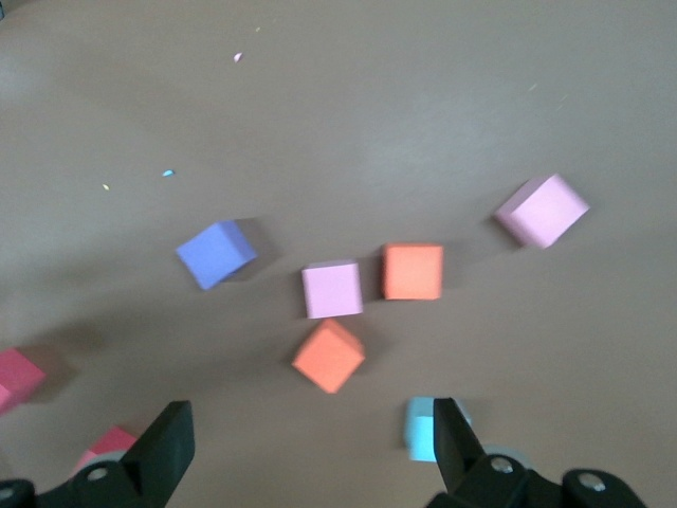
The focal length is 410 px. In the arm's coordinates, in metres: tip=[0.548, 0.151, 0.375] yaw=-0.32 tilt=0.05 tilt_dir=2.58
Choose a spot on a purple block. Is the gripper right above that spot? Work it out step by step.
Purple block: at (330, 283)
Going straight down, the gripper lands at: (343, 278)
Offset right in the image ≈ -0.015 m
Offset up in the image ≈ -0.005 m
Image right, in the arm's axes = (cos(yaw), sin(yaw)) = (cos(-0.32), sin(-0.32)) = (0.949, -0.315)
Image up, in the arm's axes = (-sin(yaw), cos(yaw)) = (0.315, 0.949)
Move = offset right × image right + offset up × image up = -0.015 × (0.949, -0.315) + (-0.005) × (0.315, 0.949) = (-0.016, 0.000) m
New position = tip + move = (0.548, 0.151) + (-0.016, 0.000) = (0.532, 0.151) m
Distance to move = √((-0.016)² + 0.000²) = 0.016 m
Lined up (within 0.02 m)? 0.016 < 0.02, so yes
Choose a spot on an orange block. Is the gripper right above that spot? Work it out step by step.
Orange block: at (332, 351)
Going straight down, the gripper lands at: (343, 278)
Offset right in the image ≈ -0.014 m
Offset up in the image ≈ -0.090 m
Image right, in the arm's axes = (cos(yaw), sin(yaw)) = (cos(-0.32), sin(-0.32)) = (0.949, -0.315)
Image up, in the arm's axes = (-sin(yaw), cos(yaw)) = (0.315, 0.949)
Move = offset right × image right + offset up × image up = -0.014 × (0.949, -0.315) + (-0.090) × (0.315, 0.949) = (-0.042, -0.081) m
New position = tip + move = (0.548, 0.151) + (-0.042, -0.081) = (0.506, 0.070) m
Distance to move = √((-0.042)² + (-0.081)²) = 0.091 m
Lined up (within 0.02 m)? 0.091 ≥ 0.02, so no
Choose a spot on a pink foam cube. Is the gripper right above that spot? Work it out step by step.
Pink foam cube: at (546, 206)
Going straight down, the gripper lands at: (343, 278)
Offset right in the image ≈ 0.235 m
Offset up in the image ≈ 0.080 m
Image right, in the arm's axes = (cos(yaw), sin(yaw)) = (cos(-0.32), sin(-0.32)) = (0.949, -0.315)
Image up, in the arm's axes = (-sin(yaw), cos(yaw)) = (0.315, 0.949)
Move = offset right × image right + offset up × image up = 0.235 × (0.949, -0.315) + 0.080 × (0.315, 0.949) = (0.248, 0.002) m
New position = tip + move = (0.548, 0.151) + (0.248, 0.002) = (0.796, 0.153) m
Distance to move = √(0.248² + 0.002²) = 0.248 m
Lined up (within 0.02 m)? 0.248 ≥ 0.02, so no
